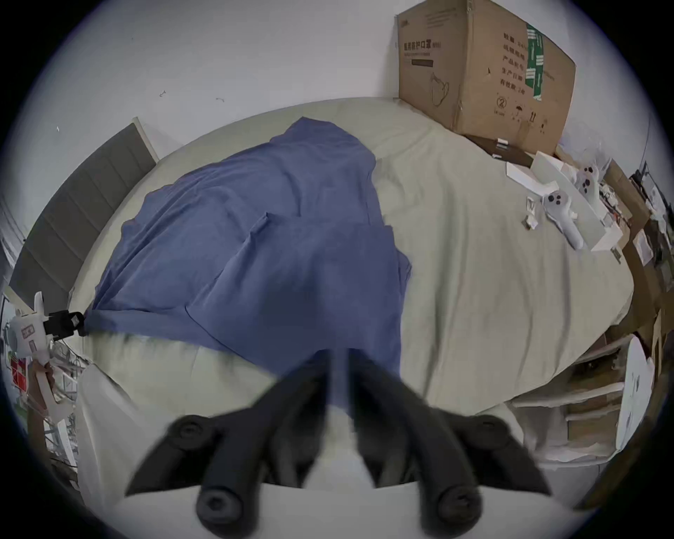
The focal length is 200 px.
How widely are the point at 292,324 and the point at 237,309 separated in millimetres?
60

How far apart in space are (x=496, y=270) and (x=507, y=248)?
0.165 feet

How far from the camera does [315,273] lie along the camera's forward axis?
19.1 cm

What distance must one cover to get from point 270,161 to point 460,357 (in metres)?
0.451

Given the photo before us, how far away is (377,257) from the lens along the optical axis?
201 mm

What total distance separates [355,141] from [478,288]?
1.246 ft

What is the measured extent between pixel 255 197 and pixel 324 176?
11.9cm

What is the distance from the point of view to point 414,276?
0.625 ft

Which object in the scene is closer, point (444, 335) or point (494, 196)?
point (444, 335)

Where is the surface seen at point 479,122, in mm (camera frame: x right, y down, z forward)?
(423, -436, 382)

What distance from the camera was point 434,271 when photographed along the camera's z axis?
7.51 inches

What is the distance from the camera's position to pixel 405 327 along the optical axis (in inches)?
6.44

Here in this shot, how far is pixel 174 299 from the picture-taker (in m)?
0.203

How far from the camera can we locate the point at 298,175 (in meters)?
0.314

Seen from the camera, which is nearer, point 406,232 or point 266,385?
point 266,385

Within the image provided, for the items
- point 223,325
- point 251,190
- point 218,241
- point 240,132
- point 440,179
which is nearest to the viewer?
point 223,325

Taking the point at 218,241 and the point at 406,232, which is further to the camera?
the point at 218,241

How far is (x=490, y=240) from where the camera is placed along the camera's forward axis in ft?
0.675

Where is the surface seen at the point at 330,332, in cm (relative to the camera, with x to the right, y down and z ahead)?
(-0.6, 5.2, 16.2)

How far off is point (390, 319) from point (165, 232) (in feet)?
1.369

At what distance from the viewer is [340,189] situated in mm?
279

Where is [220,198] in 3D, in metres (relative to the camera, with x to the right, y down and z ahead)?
(-0.215, -0.132, 0.313)

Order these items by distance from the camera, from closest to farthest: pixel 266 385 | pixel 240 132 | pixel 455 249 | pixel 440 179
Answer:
pixel 266 385 → pixel 455 249 → pixel 440 179 → pixel 240 132
